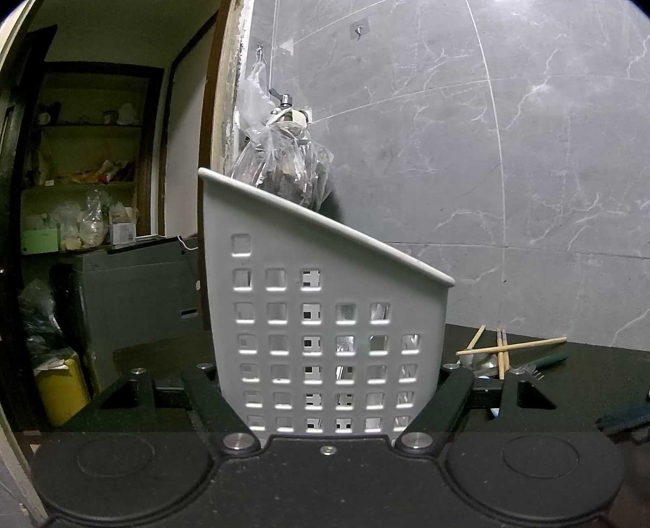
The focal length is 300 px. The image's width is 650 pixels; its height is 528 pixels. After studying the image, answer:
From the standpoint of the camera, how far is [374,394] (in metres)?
0.090

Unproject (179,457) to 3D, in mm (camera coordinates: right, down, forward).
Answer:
(-29, 35, 47)

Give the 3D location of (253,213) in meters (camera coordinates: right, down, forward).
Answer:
(-0.020, -0.017, 0.081)

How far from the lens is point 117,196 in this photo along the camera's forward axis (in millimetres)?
1474

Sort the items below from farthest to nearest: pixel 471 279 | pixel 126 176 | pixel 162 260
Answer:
pixel 126 176
pixel 162 260
pixel 471 279

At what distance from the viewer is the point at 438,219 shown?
1.691ft

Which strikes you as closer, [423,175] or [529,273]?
[529,273]

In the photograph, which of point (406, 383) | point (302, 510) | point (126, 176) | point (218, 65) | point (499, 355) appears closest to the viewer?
point (302, 510)

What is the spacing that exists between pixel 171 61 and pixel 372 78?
1.745 meters

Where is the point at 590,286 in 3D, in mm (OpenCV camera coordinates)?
(404, 14, 343)

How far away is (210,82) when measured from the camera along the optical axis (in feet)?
2.423

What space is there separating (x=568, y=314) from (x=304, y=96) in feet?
2.490

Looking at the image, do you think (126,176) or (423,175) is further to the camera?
(126,176)

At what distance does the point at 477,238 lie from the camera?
0.471 metres

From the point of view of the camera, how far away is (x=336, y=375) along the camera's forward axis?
88mm

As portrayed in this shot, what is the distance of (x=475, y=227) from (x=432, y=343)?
45.3cm

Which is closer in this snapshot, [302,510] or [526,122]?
[302,510]

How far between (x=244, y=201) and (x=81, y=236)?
1.881 meters

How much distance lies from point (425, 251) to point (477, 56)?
0.393 m

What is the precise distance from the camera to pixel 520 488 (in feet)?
0.117

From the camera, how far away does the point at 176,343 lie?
41.6 cm

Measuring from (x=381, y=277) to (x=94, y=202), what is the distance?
6.357ft

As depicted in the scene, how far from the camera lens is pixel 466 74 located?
423mm
